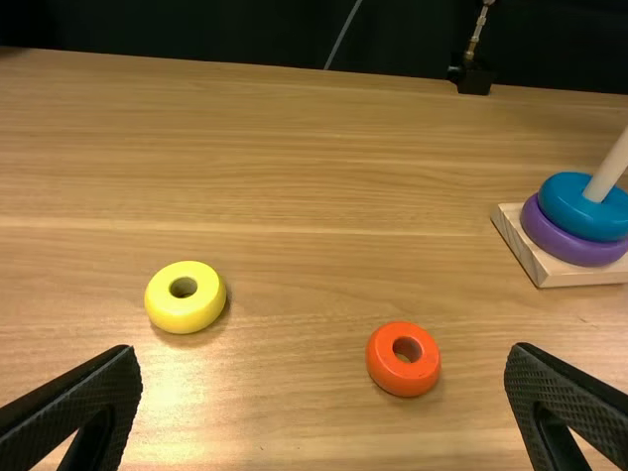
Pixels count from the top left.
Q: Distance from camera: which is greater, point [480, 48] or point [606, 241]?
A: point [480, 48]
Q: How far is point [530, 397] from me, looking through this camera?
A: 72 millimeters
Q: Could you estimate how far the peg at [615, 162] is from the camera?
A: 255 millimeters
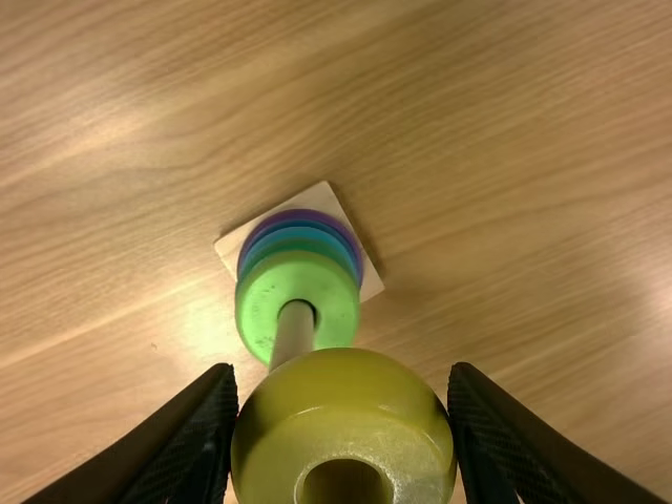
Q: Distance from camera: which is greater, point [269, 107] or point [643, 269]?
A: point [643, 269]
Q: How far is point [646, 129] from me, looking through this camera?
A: 296 millimeters
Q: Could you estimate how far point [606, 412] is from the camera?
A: 333 millimeters
